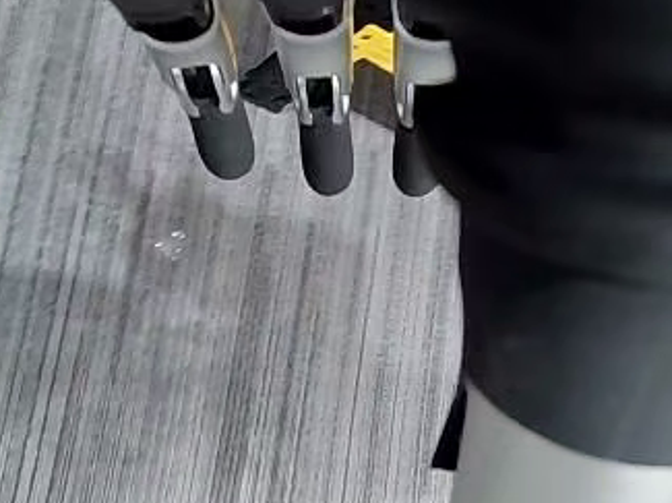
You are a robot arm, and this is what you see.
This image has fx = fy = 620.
The spot at (433, 166) is at a depth of 0.075 m.
Between the spot at (340, 141) and the spot at (50, 332), the one closer to the camera is the spot at (340, 141).
Along the camera's viewing axis, the spot at (356, 475) is 0.726 m out.
Measured point to point, the spot at (50, 332) and the spot at (85, 497) are 0.158 m apart.
The spot at (166, 297) sits 0.654 m from the camera.
The spot at (17, 201) appears at a camera distance of 0.605 m.
Relative to the camera, the spot at (85, 497) sits at a depth of 0.596 m.
Measured point to point, the spot at (356, 475) and the spot at (166, 297) are 0.300 m apart.
